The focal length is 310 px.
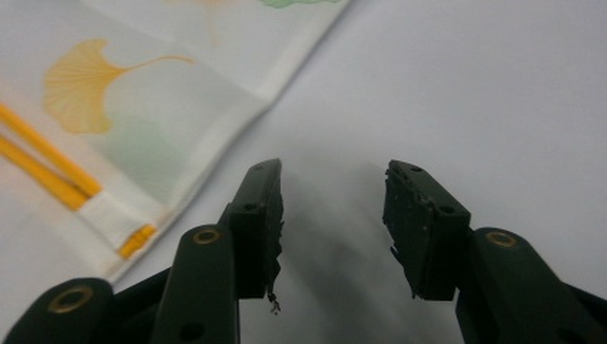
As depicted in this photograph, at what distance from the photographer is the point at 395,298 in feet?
0.353

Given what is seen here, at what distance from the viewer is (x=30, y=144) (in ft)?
0.431

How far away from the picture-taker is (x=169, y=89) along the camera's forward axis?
0.145m

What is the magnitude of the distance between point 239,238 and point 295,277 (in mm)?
44

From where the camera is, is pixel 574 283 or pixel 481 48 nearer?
pixel 574 283

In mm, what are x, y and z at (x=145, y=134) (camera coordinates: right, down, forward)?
(-68, -16, 134)

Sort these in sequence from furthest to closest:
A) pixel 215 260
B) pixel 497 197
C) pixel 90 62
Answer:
1. pixel 90 62
2. pixel 497 197
3. pixel 215 260

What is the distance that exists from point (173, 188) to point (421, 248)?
9.4cm

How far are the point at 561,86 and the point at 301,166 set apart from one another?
136 millimetres

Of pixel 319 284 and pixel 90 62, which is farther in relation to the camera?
pixel 90 62

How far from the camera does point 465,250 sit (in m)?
0.069

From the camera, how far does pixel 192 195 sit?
4.81 inches

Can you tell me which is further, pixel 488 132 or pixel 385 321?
pixel 488 132

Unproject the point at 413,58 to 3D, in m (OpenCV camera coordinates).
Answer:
(0.056, -0.058, 0.158)

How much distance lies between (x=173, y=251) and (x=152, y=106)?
6.7 cm

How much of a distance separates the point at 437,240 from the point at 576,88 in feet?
0.470

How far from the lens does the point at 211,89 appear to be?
0.145 meters

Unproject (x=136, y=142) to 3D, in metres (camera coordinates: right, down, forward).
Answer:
(-0.071, -0.012, 0.132)

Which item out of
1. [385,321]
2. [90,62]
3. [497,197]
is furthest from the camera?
[90,62]

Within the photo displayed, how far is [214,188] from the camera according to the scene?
125mm

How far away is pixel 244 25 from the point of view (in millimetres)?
165

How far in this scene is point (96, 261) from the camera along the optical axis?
11.1 centimetres

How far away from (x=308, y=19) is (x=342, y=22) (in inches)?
0.74
